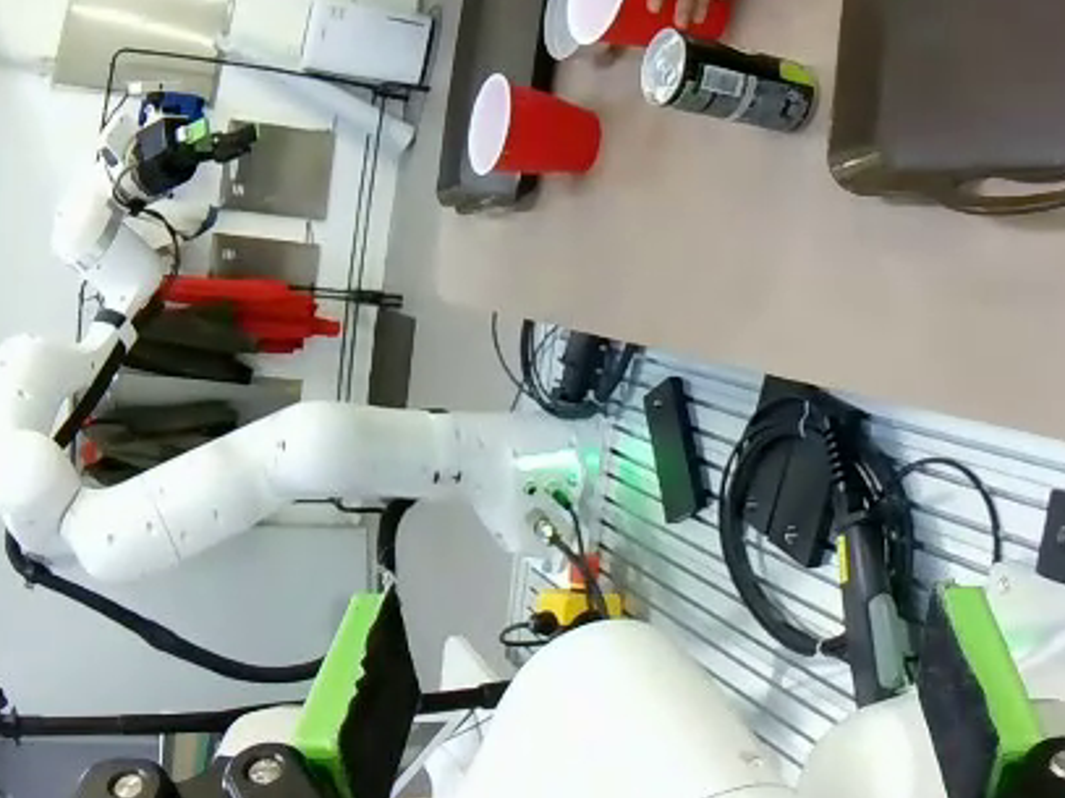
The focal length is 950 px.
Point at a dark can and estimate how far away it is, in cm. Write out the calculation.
Pixel: (702, 79)
Edge pixels: (719, 119), (737, 51)
Size in pixels = √((737 − 719)² + (119 − 51)²) = 70 px
Actual size ≈ 4.8 cm
Depth = focal length × actual size / size in pixels = 950 × 4.8 / 70 = 65.1 cm
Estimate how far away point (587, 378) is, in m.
1.160
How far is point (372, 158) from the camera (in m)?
4.433
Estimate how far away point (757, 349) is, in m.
0.689
